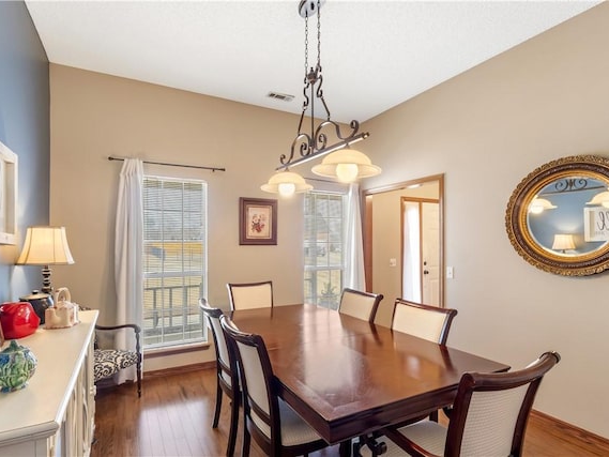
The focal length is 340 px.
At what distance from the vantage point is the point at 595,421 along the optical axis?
2418mm

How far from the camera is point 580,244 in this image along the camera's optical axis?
248 cm

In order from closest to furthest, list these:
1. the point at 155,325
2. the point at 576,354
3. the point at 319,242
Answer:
the point at 576,354 < the point at 155,325 < the point at 319,242

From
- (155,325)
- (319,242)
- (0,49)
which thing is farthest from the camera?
(319,242)

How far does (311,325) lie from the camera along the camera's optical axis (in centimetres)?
258

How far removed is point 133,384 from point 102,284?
1.03m

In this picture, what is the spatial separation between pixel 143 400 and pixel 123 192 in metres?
1.94

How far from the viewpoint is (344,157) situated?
2010 millimetres

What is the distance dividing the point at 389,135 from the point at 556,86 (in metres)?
1.90

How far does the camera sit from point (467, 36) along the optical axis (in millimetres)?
2759

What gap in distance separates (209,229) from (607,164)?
350 cm

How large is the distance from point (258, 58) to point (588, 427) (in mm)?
3875

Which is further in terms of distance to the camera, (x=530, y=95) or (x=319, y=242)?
(x=319, y=242)

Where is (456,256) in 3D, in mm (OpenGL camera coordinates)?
(1504, -276, -3401)

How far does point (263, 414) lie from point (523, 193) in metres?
2.58

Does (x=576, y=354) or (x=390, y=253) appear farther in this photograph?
(x=390, y=253)

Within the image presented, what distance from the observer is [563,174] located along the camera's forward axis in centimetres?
256

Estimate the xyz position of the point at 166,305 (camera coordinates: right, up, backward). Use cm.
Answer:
(-149, -83, -370)

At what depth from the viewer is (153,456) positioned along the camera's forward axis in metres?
2.25

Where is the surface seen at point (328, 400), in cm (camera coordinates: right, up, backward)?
(9, -69, -137)

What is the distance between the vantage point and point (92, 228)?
3336mm

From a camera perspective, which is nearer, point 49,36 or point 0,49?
point 0,49

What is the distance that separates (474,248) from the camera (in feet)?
10.6
